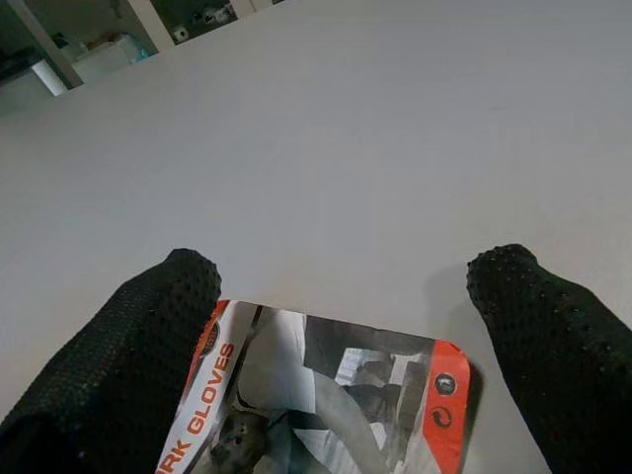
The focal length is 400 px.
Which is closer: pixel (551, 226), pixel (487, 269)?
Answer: pixel (487, 269)
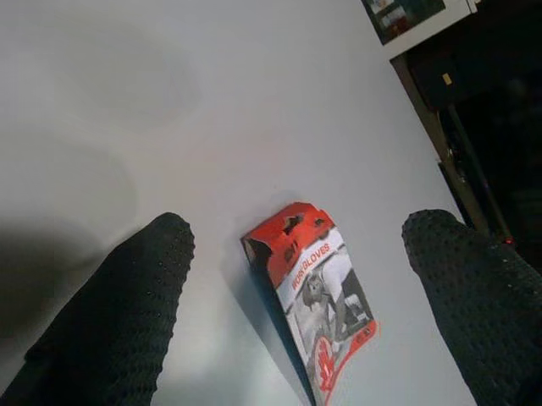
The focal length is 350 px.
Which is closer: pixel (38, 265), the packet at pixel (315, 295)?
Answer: pixel (38, 265)
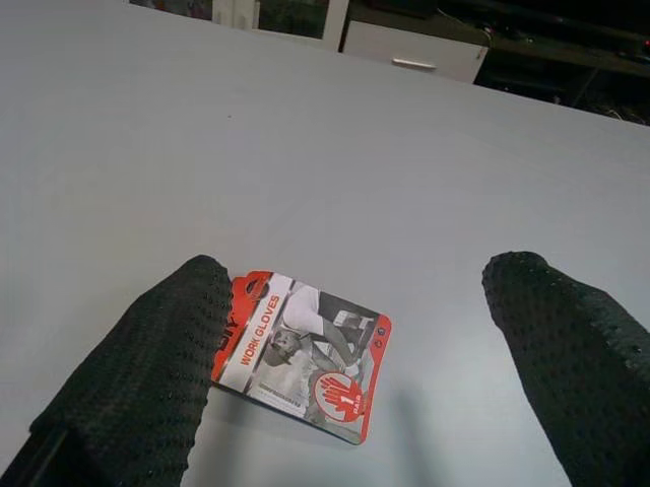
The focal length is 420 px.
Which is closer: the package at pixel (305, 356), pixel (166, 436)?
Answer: pixel (166, 436)
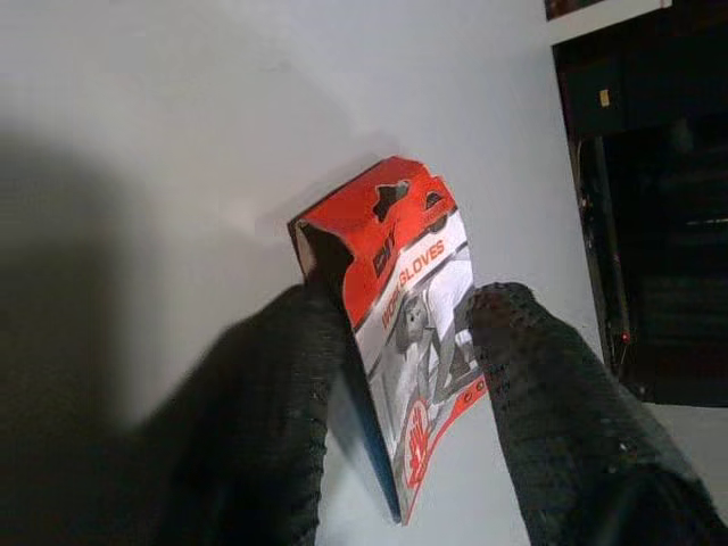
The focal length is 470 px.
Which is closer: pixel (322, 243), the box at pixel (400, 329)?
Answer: pixel (322, 243)
